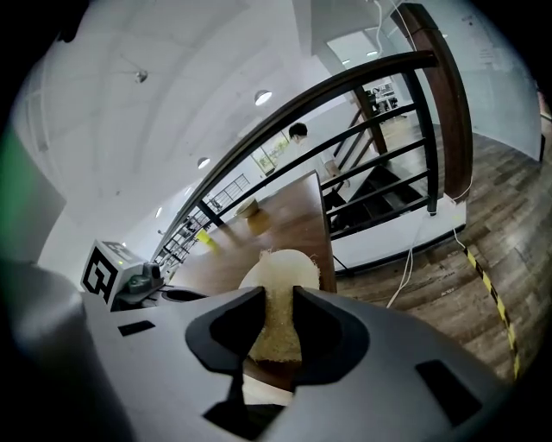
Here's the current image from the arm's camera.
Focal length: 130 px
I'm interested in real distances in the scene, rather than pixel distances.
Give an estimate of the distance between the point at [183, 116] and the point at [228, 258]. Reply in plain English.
The segment joining the point at [183, 116] and the point at [228, 258] has a length of 4.57 m.
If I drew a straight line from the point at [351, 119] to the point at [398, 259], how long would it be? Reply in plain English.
The Euclidean distance from the point at [351, 119] to the point at [398, 259] measures 1.96 m.
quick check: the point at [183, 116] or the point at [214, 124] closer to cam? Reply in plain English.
Of the point at [183, 116] and the point at [214, 124], the lower depth value goes to the point at [183, 116].
